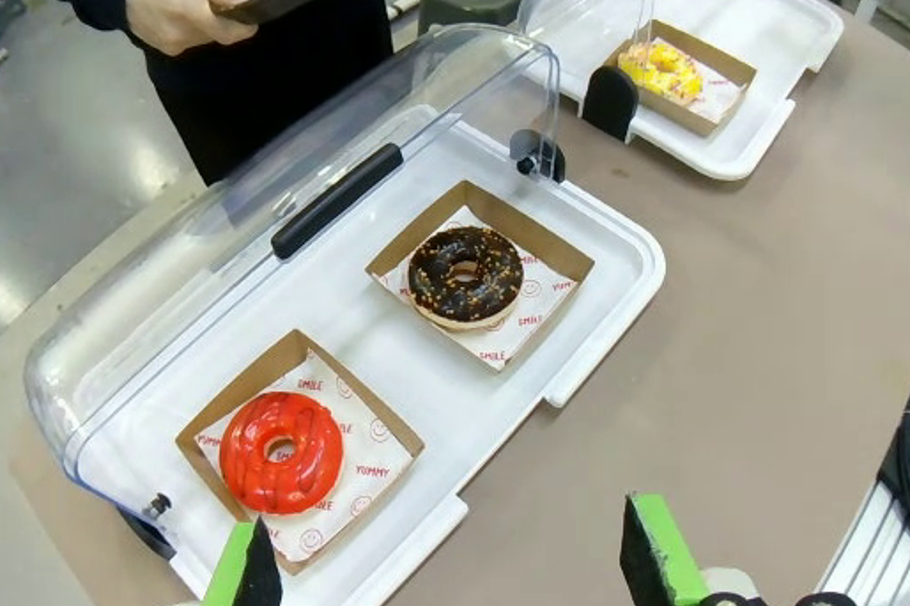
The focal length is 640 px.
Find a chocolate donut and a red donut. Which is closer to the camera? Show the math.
Chocolate donut: at (466, 271), depth ≈ 51.4 cm
Red donut: at (285, 486), depth ≈ 42.5 cm
Compare the depths: 42.5 < 51.4
Closer to the camera: red donut
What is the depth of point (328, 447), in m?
0.441
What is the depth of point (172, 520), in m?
0.428
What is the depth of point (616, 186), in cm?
59.0
